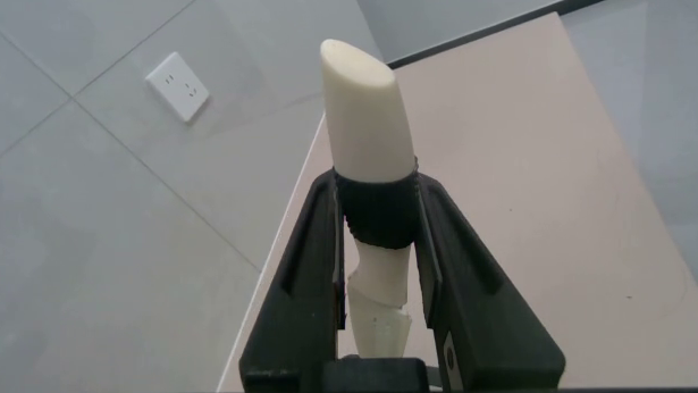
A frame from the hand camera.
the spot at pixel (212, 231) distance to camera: 57.6 cm
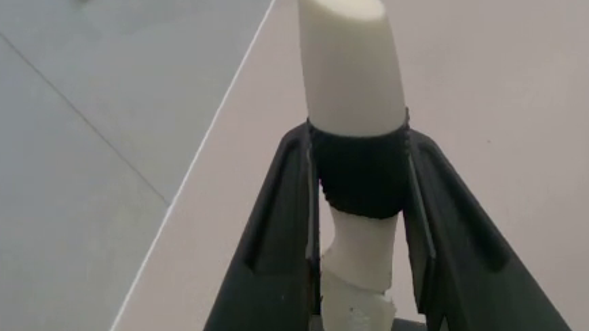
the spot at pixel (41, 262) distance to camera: 46.0 cm
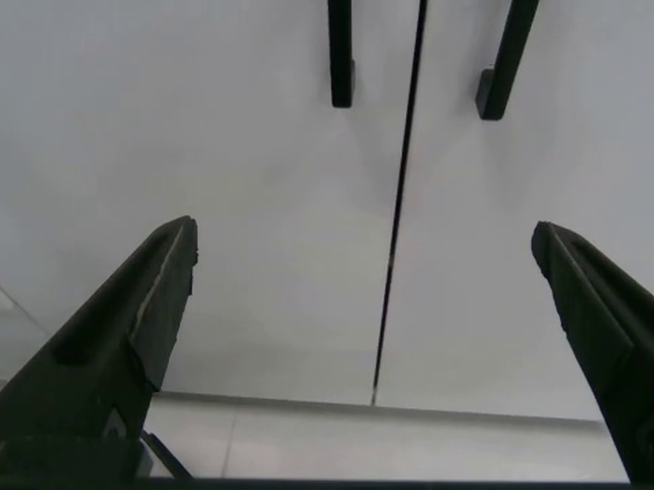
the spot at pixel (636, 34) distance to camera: 21.4 cm
